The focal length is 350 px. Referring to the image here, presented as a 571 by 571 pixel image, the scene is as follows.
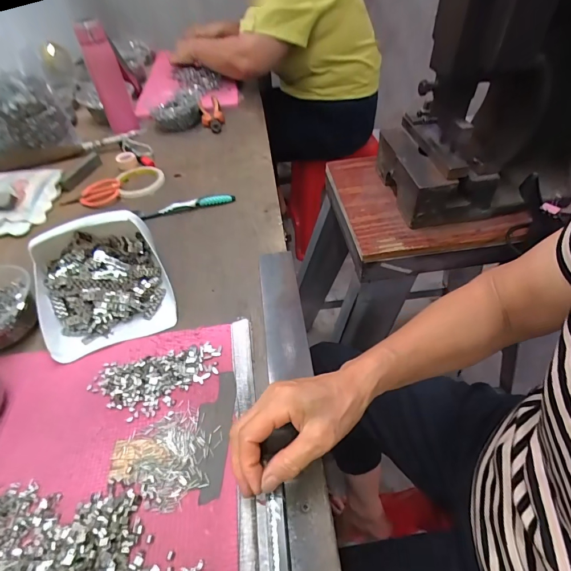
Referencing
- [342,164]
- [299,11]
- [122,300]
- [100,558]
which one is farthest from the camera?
[299,11]

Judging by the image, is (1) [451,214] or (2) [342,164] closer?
(1) [451,214]

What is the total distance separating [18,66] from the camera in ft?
2.310

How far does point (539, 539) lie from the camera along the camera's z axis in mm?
294

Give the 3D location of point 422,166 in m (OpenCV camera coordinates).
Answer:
(0.227, -0.197, 0.587)

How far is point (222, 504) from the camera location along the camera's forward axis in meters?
0.304

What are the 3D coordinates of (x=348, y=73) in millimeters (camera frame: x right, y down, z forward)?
(191, -644, 1073)

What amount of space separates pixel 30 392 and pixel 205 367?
0.639 ft

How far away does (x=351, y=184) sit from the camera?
2.303 ft

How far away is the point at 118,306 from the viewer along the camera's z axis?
444 millimetres

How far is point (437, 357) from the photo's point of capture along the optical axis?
1.140 feet

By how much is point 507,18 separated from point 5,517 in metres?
0.724

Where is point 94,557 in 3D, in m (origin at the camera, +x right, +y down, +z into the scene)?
(-0.149, 0.212, 0.276)

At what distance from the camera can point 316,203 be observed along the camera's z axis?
5.119 ft

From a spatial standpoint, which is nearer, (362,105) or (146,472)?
(146,472)

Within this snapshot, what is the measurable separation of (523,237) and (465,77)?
26.4 cm

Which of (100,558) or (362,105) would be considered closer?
(100,558)

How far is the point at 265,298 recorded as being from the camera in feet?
1.516

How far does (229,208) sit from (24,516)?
0.475 meters

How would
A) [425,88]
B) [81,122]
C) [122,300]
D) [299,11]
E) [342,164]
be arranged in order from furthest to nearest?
1. [299,11]
2. [81,122]
3. [342,164]
4. [425,88]
5. [122,300]

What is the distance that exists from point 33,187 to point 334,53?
0.873 meters

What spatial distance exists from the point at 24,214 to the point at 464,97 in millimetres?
751

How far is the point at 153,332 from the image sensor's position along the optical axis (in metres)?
0.445
